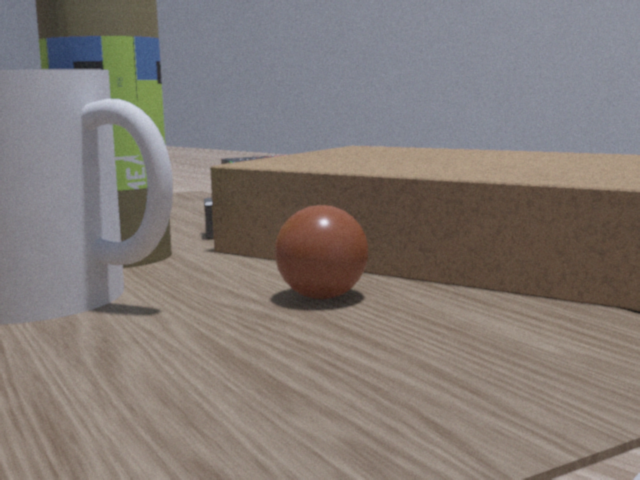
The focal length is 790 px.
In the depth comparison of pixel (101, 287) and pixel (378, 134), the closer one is pixel (101, 287).
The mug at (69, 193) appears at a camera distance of 315 millimetres.
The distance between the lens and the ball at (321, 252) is 316 millimetres.
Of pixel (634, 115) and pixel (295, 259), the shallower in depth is pixel (295, 259).
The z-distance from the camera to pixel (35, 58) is 4507 millimetres.
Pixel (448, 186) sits 348 millimetres from the camera.
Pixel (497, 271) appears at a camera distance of 342 millimetres.
